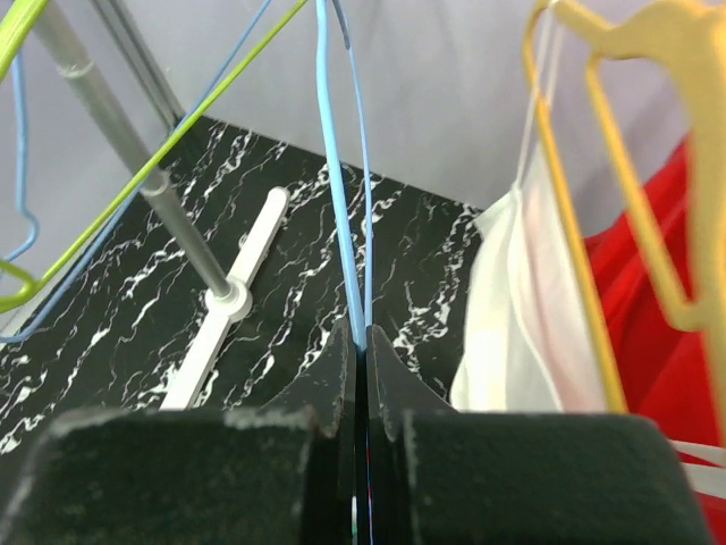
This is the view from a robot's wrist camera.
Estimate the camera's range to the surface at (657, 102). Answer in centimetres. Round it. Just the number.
41
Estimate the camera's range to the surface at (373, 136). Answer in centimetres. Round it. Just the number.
64
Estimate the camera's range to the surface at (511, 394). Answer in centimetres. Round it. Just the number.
35
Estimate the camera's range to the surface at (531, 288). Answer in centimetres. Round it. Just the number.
29
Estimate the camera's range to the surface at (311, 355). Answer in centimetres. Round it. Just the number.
58
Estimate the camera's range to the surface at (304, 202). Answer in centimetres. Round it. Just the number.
69
